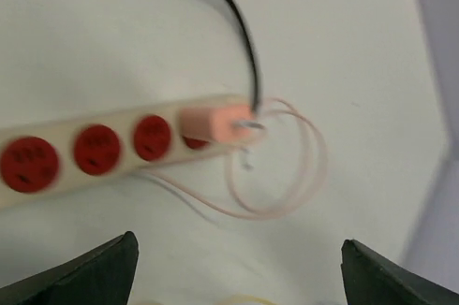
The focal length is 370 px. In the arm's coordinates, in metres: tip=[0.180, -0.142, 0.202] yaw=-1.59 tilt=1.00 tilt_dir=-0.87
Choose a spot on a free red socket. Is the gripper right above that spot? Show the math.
Free red socket: pixel (27, 163)
Spot straight below the gripper: (63, 179)
Offset right in the picture ≈ -0.021 m
Offset up in the picture ≈ 0.015 m
Picture right, in the arm's axes = (cos(yaw), sin(yaw)) = (cos(-1.59), sin(-1.59)) = (-0.019, -1.000)
Picture up, in the arm's axes = (-sin(yaw), cos(yaw)) = (1.000, -0.019)
Move = offset right · picture right + offset up · picture up = -0.021 · (-0.019, -1.000) + 0.015 · (1.000, -0.019) = (0.015, 0.021) m
Goal = tip + move = (0.180, -0.142) + (0.015, 0.021) = (0.195, -0.121) m
Distance to move = √(0.015² + 0.021²) = 0.026 m
Lined up (within 0.02 m)? 0.026 ≥ 0.02, so no
